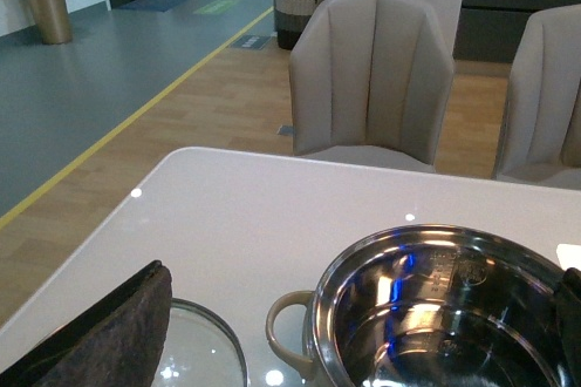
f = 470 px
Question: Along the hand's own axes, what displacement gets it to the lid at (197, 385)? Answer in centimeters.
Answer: left by 12.8 cm / down by 33.8 cm / forward by 22.3 cm

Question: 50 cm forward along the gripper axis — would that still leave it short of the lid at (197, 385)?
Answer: no

